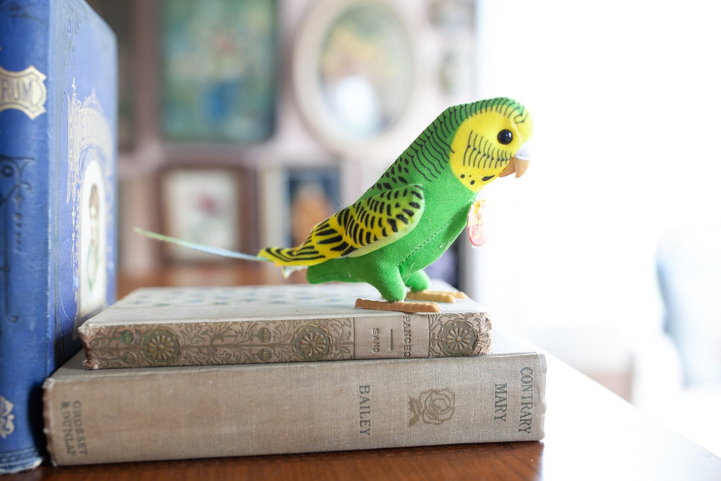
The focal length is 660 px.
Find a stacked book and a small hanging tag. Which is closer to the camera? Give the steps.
Stacked book: at (284, 376), depth ≈ 24.4 cm
Small hanging tag: at (476, 225), depth ≈ 27.0 cm
Comparison: 24.4 < 27.0
Closer to the camera: stacked book
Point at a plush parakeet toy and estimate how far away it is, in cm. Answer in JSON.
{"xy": [411, 204], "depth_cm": 24.9}
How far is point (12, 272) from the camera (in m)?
0.229
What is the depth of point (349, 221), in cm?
26.7
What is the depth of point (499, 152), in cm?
25.6
